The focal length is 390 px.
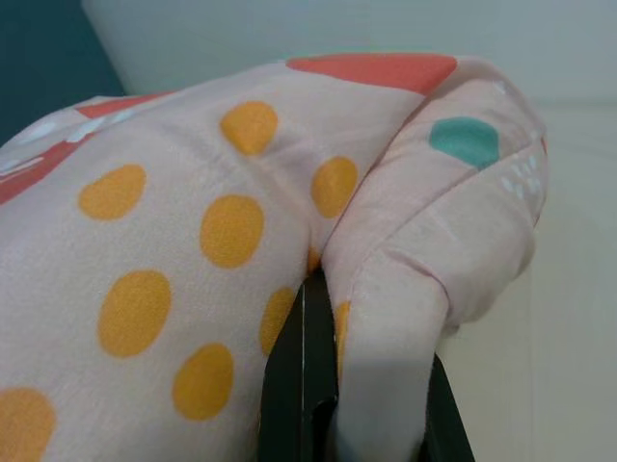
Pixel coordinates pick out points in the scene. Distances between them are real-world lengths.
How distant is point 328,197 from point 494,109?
6.3cm

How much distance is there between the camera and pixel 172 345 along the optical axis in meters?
0.073

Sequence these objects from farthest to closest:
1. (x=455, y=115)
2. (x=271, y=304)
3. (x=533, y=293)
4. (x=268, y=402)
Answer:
(x=533, y=293), (x=455, y=115), (x=271, y=304), (x=268, y=402)

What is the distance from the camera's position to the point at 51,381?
0.067m

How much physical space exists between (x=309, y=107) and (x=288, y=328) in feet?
0.196

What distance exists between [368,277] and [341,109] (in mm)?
54

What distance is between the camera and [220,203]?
0.282 ft

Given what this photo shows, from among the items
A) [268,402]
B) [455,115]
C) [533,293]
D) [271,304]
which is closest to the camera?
[268,402]

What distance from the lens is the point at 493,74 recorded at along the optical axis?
0.420ft

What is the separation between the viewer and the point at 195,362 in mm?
74

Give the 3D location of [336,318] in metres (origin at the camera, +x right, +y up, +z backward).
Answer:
(0.005, -0.018, -0.073)

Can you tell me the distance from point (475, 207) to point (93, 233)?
8.5 cm

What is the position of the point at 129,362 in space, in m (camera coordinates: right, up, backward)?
(-0.033, -0.025, -0.070)

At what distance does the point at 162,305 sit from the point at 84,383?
18 millimetres

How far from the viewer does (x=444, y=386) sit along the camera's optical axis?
6.5 cm

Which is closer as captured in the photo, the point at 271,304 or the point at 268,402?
the point at 268,402

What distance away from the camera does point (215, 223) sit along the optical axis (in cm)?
8.4

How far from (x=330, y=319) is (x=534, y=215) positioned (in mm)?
68

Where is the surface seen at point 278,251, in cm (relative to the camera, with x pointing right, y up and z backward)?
(-0.7, -0.6, -8.9)

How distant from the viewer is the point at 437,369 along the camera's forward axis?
0.220 ft

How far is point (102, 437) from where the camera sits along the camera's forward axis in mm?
64

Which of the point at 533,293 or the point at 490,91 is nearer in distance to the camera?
the point at 490,91

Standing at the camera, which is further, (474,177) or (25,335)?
(474,177)
